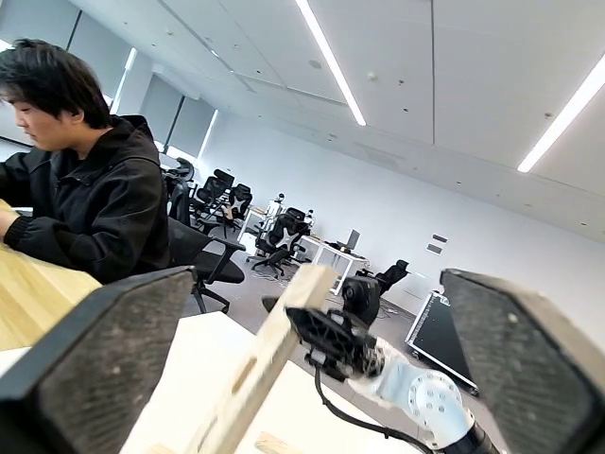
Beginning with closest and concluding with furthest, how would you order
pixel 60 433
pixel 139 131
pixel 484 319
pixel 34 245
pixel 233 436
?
pixel 60 433, pixel 484 319, pixel 233 436, pixel 34 245, pixel 139 131

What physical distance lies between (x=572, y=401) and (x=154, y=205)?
96.9cm

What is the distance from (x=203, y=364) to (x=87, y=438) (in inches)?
21.84

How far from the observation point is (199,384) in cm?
49.6

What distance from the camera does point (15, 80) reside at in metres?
0.667

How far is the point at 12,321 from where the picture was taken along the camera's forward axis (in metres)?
0.473

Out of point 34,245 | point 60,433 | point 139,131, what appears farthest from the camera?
point 139,131

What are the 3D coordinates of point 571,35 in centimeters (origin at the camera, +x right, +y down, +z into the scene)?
(152.0, -125.3, 162.6)

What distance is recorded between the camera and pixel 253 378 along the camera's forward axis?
0.289 metres

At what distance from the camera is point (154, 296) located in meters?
0.072

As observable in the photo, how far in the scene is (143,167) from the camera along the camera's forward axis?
848 millimetres

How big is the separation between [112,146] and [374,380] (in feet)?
3.096

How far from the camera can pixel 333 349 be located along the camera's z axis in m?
0.314

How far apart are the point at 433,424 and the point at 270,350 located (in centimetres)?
19.5

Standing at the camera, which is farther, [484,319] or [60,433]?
[484,319]

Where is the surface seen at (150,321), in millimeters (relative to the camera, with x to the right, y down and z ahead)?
(-40, 18, 71)

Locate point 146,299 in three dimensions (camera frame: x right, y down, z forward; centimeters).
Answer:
(-4.0, 1.2, 6.9)

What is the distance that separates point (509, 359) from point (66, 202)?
42.75 inches

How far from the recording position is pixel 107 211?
2.624 ft

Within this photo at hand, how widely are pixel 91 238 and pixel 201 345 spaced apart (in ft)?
1.460

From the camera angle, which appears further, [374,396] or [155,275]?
[374,396]

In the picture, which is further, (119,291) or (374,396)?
(374,396)

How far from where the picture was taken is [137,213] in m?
0.816
